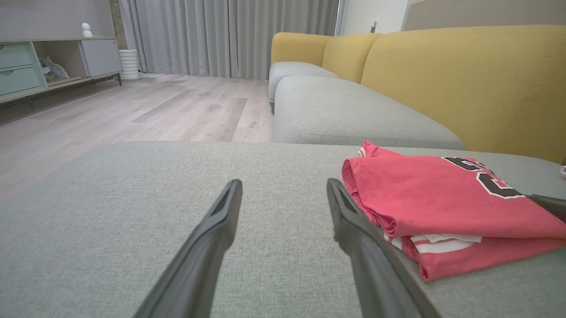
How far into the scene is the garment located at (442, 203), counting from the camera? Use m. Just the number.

0.220

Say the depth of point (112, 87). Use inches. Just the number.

89.7

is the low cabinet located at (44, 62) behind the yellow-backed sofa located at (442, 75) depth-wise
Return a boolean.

true

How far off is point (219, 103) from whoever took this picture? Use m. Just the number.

2.014

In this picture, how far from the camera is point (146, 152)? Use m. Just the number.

0.355

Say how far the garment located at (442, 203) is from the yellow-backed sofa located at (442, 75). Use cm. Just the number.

82.1

